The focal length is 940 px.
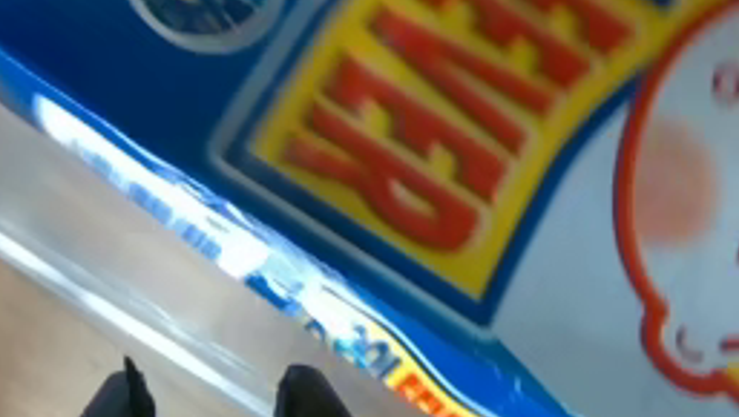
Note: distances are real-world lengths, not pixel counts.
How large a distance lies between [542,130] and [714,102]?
0.02 metres

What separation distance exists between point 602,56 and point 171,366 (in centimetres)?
17.3

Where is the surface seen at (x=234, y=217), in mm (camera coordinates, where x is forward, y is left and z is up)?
(114, 17, -1)

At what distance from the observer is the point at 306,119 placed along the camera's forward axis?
0.378 ft

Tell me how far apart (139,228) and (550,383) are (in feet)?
0.47

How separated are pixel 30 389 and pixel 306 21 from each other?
20.4cm

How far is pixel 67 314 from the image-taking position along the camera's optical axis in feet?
0.85

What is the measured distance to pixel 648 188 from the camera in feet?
0.41

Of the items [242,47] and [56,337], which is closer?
[242,47]

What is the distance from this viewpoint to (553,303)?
0.12 metres

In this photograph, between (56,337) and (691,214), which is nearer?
(691,214)

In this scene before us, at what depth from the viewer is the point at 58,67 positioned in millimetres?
108

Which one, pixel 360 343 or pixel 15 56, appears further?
pixel 360 343

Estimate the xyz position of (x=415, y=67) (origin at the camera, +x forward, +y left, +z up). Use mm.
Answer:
(120, -5, 18)

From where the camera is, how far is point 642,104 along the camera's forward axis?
0.13 meters

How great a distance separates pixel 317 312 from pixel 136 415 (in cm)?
4.6

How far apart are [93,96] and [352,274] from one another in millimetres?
38

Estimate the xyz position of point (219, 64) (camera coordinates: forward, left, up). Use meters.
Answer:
(0.113, 0.019, 0.018)

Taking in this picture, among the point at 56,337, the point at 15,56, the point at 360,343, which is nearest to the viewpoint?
the point at 15,56

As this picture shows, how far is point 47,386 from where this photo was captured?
0.908 feet

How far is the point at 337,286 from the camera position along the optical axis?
0.381ft

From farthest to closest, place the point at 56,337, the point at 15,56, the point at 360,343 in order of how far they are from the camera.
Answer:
the point at 56,337
the point at 360,343
the point at 15,56

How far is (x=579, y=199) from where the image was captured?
124mm
